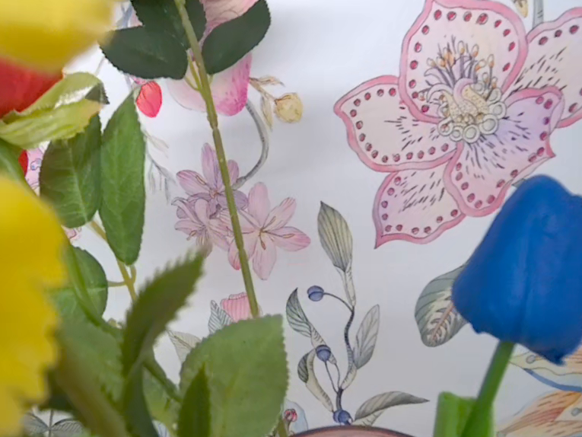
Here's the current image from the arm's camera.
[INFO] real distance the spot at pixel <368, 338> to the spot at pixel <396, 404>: 2.4 inches
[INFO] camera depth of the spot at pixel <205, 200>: 14.5 inches
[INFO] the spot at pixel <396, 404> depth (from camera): 16.5 inches
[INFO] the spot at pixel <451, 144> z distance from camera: 14.6 inches
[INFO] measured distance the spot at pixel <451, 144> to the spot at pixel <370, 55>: 3.1 inches
